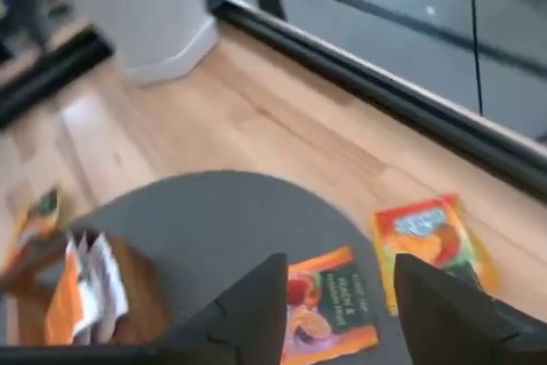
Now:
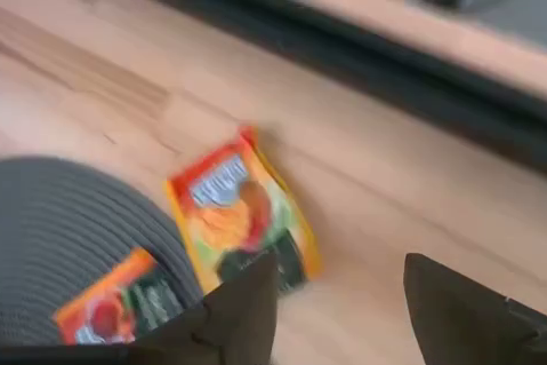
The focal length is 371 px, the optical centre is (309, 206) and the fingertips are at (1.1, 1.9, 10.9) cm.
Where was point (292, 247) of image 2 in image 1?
[471, 272]
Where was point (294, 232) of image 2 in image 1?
[473, 264]
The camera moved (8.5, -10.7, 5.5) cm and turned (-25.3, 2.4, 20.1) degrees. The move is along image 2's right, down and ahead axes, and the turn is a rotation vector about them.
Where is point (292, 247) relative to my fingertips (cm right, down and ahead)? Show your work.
Match in image 1: (471, 272)
Lens distortion: small
Without the rotation = (471, 272) rotated by (25.3, -2.4, -20.1) degrees = (445, 48)
Disparity in y = 48 - 247 = -199 px
Pixels from centre = 48 - 206 = -158 px
Depth = (focal length * move down - pixels from centre * move ahead) / disparity = (371 * (-10.7) - (-158) * 5.5) / (-199) = (-3969.7 - (-869)) / (-199) = -3100.7 / (-199) = 15.6 cm
Right of the camera = (x - centre x) * depth / focal length = (292 - 309) * 15.6 / 371 = -0.7 cm
Down from the camera = (y - centre y) * depth / focal length = (247 - 206) * 15.6 / 371 = 1.7 cm
Offset = (right, down, depth) - fingertips = (-0.7, 1.7, 15.6) - (1.1, 1.9, 10.9) = (-1.8, -0.2, 4.7) cm
Between the fingers? no
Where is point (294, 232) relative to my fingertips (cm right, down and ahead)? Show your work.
Match in image 1: (473, 264)
Lens distortion: small
Without the rotation = (473, 264) rotated by (25.3, -2.4, -20.1) degrees = (445, 39)
Disparity in y = 39 - 232 = -193 px
Pixels from centre = 39 - 206 = -167 px
Depth = (focal length * move down - pixels from centre * move ahead) / disparity = (371 * (-10.7) - (-167) * 5.5) / (-193) = (-3969.7 - (-918.5)) / (-193) = -3051.2 / (-193) = 15.8 cm
Right of the camera = (x - centre x) * depth / focal length = (294 - 309) * 15.8 / 371 = -0.6 cm
Down from the camera = (y - centre y) * depth / focal length = (232 - 206) * 15.8 / 371 = 1.1 cm
Offset = (right, down, depth) - fingertips = (-0.6, 1.1, 15.8) - (1.1, 1.9, 10.9) = (-1.7, -0.8, 4.9) cm
Between the fingers? no
